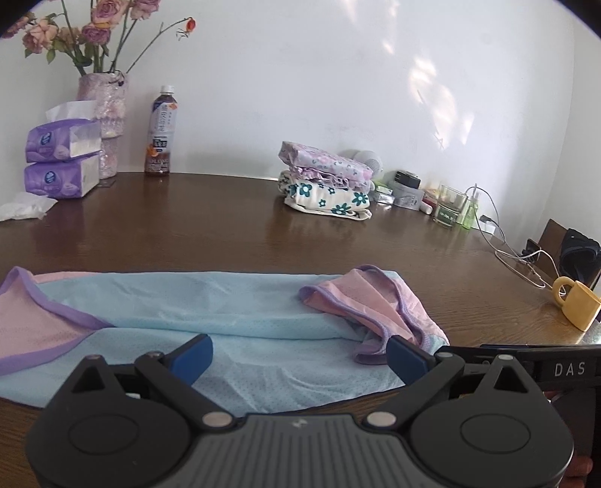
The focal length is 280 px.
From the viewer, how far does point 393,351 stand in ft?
0.434

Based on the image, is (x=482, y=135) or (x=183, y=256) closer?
(x=183, y=256)

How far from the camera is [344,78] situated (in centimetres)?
60.1

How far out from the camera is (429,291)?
346 millimetres

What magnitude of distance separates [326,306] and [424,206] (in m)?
0.695

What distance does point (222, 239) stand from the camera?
0.348 meters

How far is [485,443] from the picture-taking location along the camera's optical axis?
0.138 feet

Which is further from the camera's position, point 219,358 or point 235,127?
point 235,127

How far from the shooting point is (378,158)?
686 mm

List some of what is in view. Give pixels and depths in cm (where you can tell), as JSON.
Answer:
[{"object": "yellow mug", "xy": [577, 304]}, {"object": "dark wooden table", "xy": [225, 233], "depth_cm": 36.4}, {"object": "bottle", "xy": [162, 135], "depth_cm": 50.5}]

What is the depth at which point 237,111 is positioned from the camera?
0.584 meters

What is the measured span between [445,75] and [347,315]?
89.6cm

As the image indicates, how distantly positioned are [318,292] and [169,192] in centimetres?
38.8

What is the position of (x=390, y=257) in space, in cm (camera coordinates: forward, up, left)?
(41.6, 2.2, -13.8)

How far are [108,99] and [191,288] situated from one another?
0.497 metres

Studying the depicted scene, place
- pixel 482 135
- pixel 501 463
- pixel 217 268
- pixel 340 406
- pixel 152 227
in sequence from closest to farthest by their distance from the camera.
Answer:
pixel 501 463 < pixel 340 406 < pixel 217 268 < pixel 152 227 < pixel 482 135

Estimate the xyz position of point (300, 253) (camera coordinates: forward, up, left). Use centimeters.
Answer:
(35.9, 2.3, 0.0)

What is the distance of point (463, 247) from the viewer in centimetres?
58.3
